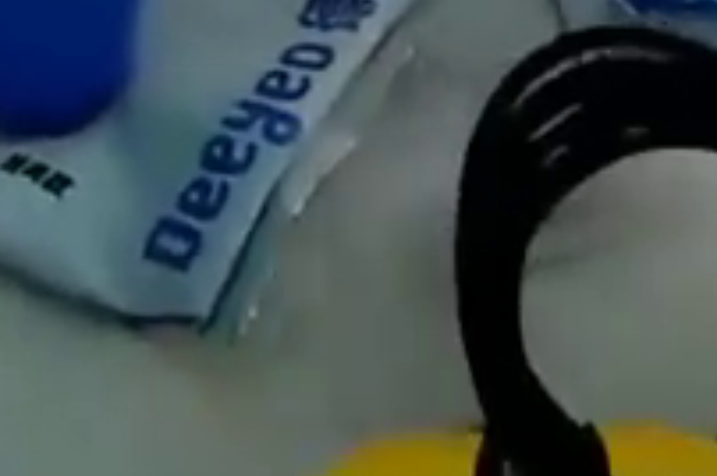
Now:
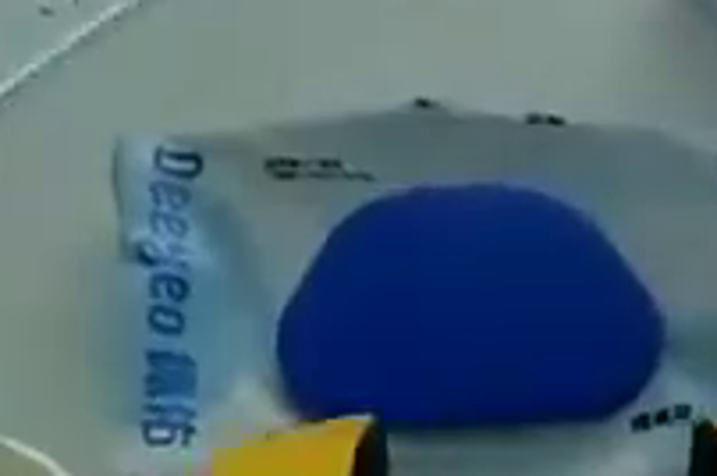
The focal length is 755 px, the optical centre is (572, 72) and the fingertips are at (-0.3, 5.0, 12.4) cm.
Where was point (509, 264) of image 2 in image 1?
out of view
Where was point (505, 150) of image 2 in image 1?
out of view
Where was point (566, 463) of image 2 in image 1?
out of view
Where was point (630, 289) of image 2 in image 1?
[121, 20]
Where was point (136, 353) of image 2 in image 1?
out of view
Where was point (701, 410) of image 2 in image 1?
[78, 197]
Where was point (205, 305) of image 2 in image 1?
out of view
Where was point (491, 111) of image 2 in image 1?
out of view
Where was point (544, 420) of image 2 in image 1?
out of view
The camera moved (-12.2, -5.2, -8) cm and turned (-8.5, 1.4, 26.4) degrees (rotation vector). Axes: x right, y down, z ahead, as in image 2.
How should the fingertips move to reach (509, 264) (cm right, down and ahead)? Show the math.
Same point in image 1: out of view, so can't triangulate
Depth by eye: about 21.9 cm
Right of the camera = (x - centre x) * depth / focal length = (509 - 572) * 21.9 / 755 = -1.8 cm
Down from the camera = (y - centre y) * depth / focal length = (264 - 72) * 21.9 / 755 = 5.6 cm
Offset = (right, down, depth) - fingertips = (-1.8, 5.6, 21.9) - (-0.3, 5.0, 12.4) = (-1.5, 0.6, 9.5) cm
If I closed now, would that point be between the fingertips? no
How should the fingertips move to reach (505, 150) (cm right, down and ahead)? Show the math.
Same point in image 1: out of view, so can't triangulate
Depth by eye: about 24.2 cm
Right of the camera = (x - centre x) * depth / focal length = (505 - 572) * 24.2 / 755 = -2.1 cm
Down from the camera = (y - centre y) * depth / focal length = (150 - 72) * 24.2 / 755 = 2.5 cm
Offset = (right, down, depth) - fingertips = (-2.1, 2.5, 24.2) - (-0.3, 5.0, 12.4) = (-1.8, -2.5, 11.8) cm
If I closed now, would that point be between the fingertips? no
